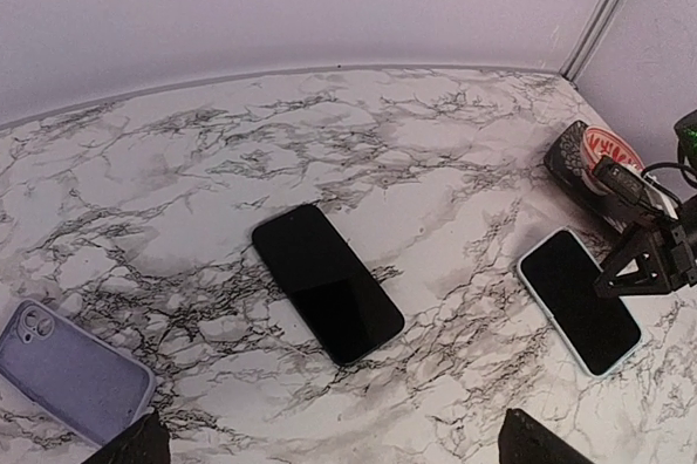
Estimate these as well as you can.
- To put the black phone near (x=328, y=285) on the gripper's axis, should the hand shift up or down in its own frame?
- Down
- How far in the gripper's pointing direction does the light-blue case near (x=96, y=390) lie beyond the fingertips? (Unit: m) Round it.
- About 0.12 m
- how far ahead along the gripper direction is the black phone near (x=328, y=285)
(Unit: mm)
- About 222 mm
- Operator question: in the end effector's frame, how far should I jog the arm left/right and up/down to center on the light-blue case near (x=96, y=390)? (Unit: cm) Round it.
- 18 cm left, 13 cm down
